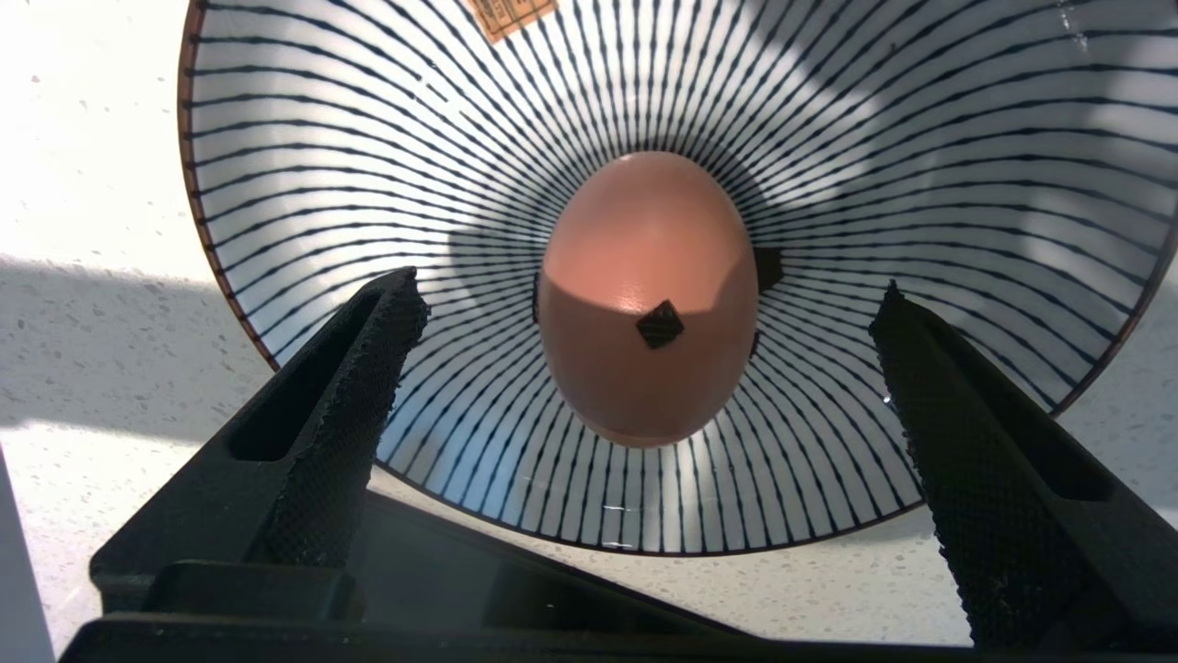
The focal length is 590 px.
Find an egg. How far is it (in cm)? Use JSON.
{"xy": [647, 299], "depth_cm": 10.3}
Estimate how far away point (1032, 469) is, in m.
0.081
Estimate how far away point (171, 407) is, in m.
0.205
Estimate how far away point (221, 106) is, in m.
0.110
